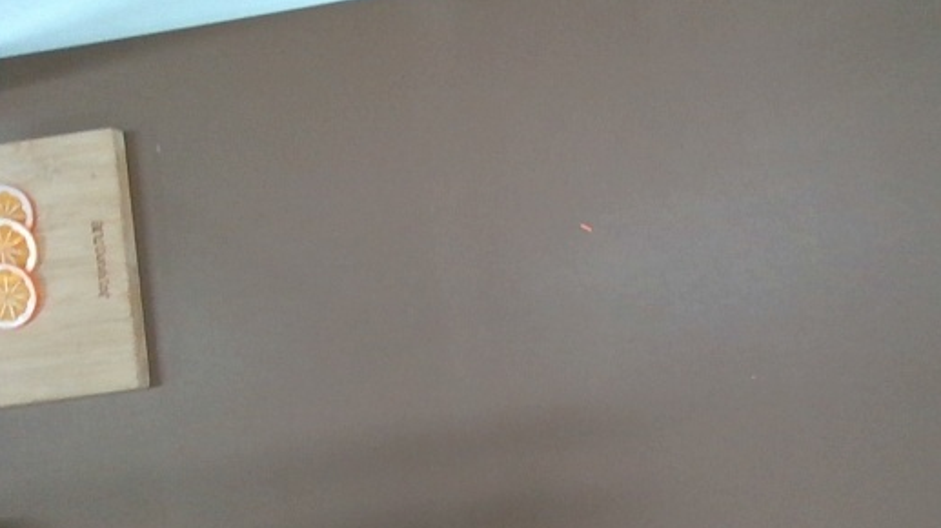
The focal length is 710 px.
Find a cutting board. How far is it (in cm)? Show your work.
Location: (80, 346)
Opposite edges: (38, 138), (66, 397)
Size in the image = sqrt((66 - 38)**2 + (397 - 138)**2) = 261 px
Physical size ~ 24.3 cm
Distance from the camera = focal length * physical size / size in the image = 710 * 24.3 / 261 = 66.1 cm
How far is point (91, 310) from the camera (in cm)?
63.9
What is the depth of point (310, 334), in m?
0.649
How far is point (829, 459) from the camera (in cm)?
61.6
